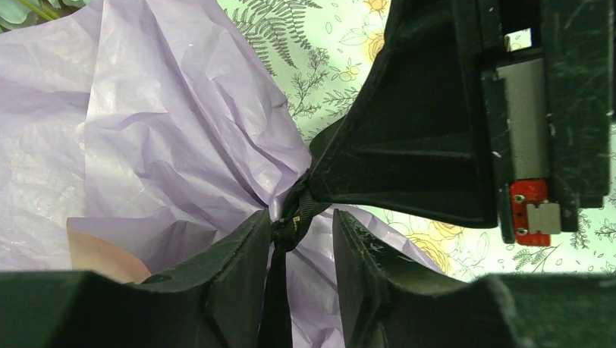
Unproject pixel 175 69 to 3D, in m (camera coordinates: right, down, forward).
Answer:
(-0.077, -0.061, 0.188)

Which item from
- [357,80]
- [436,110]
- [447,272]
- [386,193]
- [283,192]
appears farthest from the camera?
[357,80]

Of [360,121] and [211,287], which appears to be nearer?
[211,287]

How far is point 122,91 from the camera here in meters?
0.187

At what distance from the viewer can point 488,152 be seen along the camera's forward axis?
0.090m

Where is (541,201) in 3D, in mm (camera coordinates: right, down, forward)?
(58, 7, 81)

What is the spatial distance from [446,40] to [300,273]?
0.420ft

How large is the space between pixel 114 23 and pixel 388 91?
0.566 ft

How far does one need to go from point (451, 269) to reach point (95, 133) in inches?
9.41

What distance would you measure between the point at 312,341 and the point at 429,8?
16.6cm

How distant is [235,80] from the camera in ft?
0.611

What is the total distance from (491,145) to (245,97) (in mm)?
136

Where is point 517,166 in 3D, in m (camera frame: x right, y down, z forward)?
(0.052, -0.002, 0.081)

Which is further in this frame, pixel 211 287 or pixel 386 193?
pixel 386 193

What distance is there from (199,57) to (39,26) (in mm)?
105

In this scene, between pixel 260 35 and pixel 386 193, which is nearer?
pixel 386 193

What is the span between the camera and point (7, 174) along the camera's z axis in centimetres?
16.7

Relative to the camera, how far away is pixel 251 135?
0.584 feet

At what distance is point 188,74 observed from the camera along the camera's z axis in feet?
0.601

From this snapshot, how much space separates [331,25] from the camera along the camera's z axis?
0.278m

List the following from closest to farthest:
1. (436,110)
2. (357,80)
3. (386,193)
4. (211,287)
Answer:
(211,287), (436,110), (386,193), (357,80)

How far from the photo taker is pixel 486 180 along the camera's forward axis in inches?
3.70

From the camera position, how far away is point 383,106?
0.115 meters
